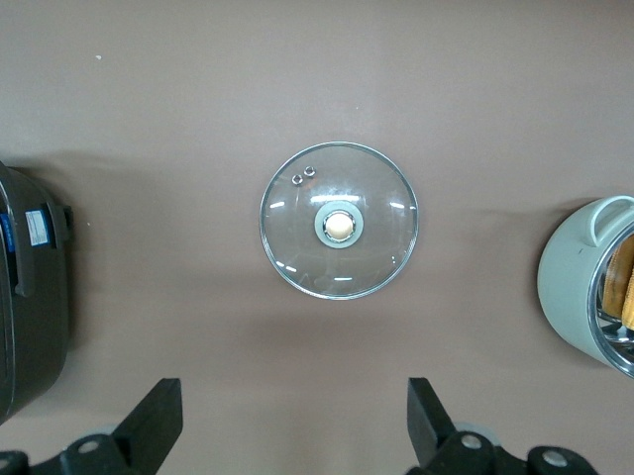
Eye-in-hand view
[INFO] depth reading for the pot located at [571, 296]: 0.510 m
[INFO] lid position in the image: [338, 219]
